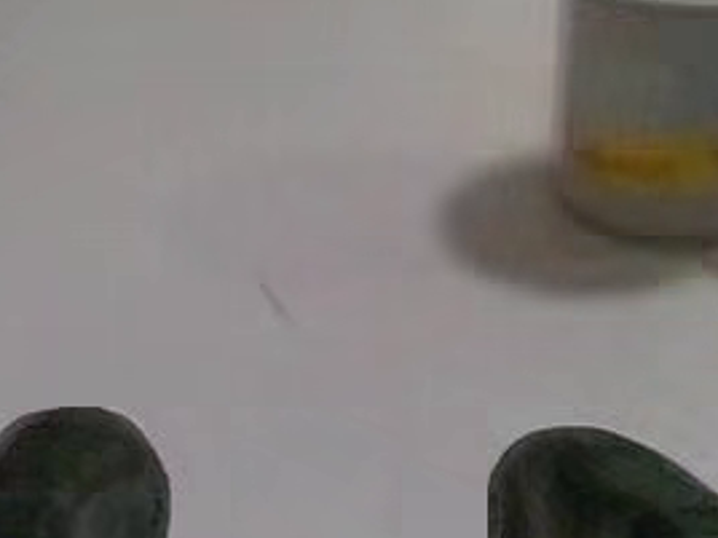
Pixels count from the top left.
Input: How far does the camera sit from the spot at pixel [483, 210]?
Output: 37.7 centimetres
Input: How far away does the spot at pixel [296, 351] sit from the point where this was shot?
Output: 32.2 centimetres
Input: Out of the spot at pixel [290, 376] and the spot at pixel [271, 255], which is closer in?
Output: the spot at pixel [290, 376]
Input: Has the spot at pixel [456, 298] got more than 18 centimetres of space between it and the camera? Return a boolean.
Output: true
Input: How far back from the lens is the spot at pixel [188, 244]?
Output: 37.0 centimetres
